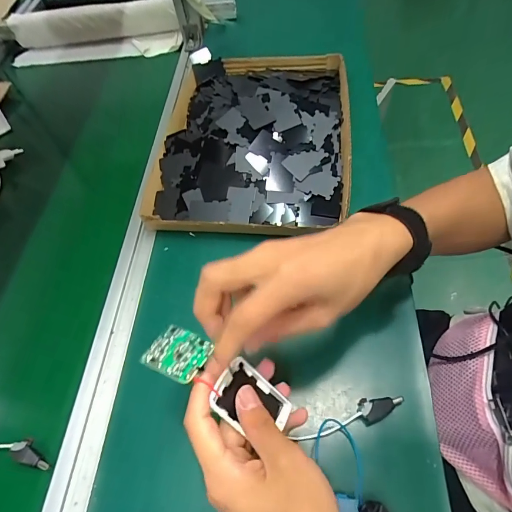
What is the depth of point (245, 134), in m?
0.479
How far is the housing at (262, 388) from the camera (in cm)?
25.7
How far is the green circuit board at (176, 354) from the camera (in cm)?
25.7
